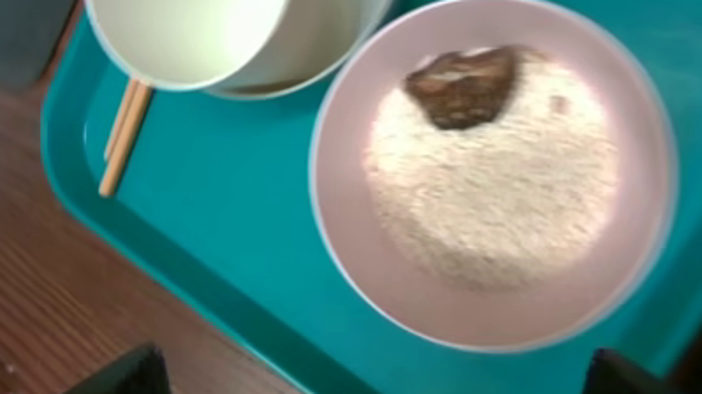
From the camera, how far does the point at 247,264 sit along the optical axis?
27.3cm

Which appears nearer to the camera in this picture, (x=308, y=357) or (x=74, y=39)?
(x=308, y=357)

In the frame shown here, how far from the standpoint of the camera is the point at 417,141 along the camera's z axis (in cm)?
22.1

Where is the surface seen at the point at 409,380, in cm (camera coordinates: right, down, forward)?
(2.5, 7.9, 25.0)

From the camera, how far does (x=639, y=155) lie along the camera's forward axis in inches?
7.57

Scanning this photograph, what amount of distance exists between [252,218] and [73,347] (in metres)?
0.131

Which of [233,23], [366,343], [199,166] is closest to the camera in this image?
[233,23]

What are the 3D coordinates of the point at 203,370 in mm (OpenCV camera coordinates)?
(-72, 85, 286)

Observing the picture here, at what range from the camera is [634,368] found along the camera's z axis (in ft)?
0.268

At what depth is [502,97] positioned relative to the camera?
0.212m

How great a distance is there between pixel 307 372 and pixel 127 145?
0.141 meters

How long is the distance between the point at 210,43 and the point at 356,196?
8.3 centimetres

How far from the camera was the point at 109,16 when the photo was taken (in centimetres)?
18.4

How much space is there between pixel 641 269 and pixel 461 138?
0.080 meters

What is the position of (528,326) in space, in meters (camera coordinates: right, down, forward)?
(0.060, 0.044, 0.194)

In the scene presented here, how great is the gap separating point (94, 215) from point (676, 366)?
262mm

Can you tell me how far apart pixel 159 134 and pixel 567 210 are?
0.640ft

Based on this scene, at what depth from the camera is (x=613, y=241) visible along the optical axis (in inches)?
7.73

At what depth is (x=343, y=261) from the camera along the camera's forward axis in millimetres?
214

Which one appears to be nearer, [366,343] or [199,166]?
[366,343]

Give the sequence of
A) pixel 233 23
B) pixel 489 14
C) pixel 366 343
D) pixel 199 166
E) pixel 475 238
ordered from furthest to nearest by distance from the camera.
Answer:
pixel 199 166, pixel 366 343, pixel 475 238, pixel 489 14, pixel 233 23

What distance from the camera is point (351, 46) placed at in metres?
0.220

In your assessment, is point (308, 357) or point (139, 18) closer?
point (139, 18)
